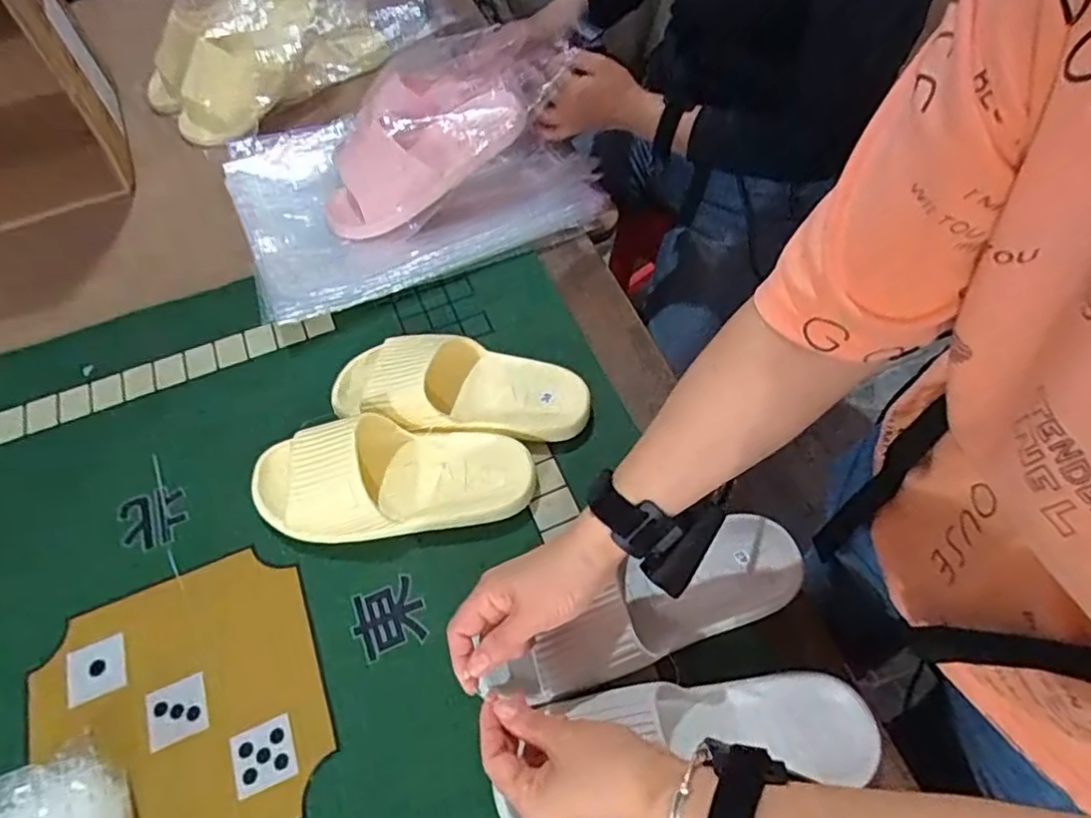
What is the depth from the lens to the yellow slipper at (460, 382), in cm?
58.6
